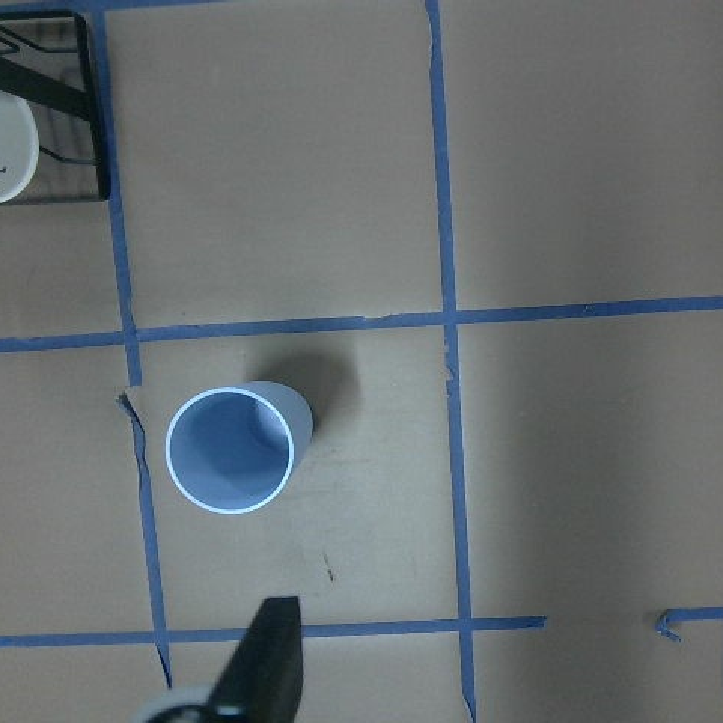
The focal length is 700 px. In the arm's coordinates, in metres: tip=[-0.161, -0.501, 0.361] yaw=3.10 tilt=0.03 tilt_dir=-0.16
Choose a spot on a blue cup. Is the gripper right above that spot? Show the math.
Blue cup: pixel (237, 448)
Spot straight below the gripper: (484, 389)
Offset right in the picture ≈ -0.183 m
Offset up in the picture ≈ -0.039 m
Picture right, in the arm's axes = (cos(yaw), sin(yaw)) = (cos(3.10), sin(3.10)) = (-0.999, 0.042)
Picture up, in the arm's axes = (-sin(yaw), cos(yaw)) = (-0.042, -0.999)
Move = offset right × picture right + offset up × picture up = -0.183 × (-0.999, 0.042) + (-0.039) × (-0.042, -0.999) = (0.184, 0.031) m
New position = tip + move = (-0.161, -0.501) + (0.184, 0.031) = (0.023, -0.470) m
Length of the move = √(0.184² + 0.031²) = 0.187 m
Lined up (within 0.02 m)? 0.187 ≥ 0.02, so no
